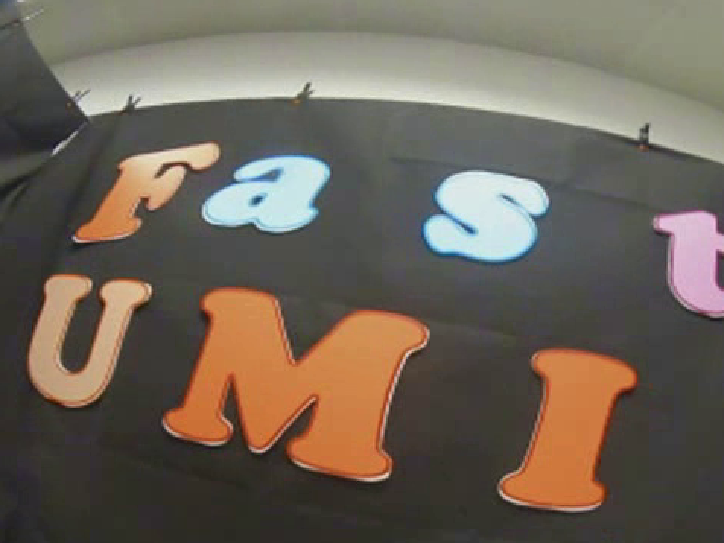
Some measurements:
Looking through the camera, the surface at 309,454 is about 68 centimeters away.
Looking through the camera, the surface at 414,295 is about 79 centimeters away.
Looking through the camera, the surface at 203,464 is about 69 centimeters away.
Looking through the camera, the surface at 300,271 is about 85 centimeters away.
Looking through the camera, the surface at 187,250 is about 91 centimeters away.
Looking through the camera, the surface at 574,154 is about 93 centimeters away.
